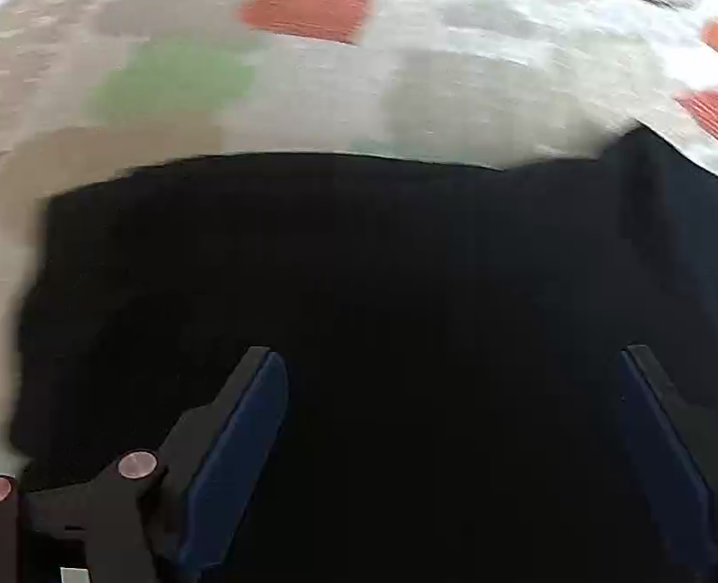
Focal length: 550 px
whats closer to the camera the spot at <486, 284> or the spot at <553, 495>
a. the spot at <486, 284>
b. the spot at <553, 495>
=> b
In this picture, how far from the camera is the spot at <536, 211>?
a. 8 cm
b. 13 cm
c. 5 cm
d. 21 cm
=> d
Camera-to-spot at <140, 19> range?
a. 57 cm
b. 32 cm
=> b
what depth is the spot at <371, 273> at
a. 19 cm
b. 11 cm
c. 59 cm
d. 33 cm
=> a
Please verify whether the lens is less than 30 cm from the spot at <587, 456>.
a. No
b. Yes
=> b
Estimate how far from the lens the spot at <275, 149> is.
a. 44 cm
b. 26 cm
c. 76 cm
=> b
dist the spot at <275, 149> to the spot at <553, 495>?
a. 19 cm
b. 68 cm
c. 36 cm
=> a
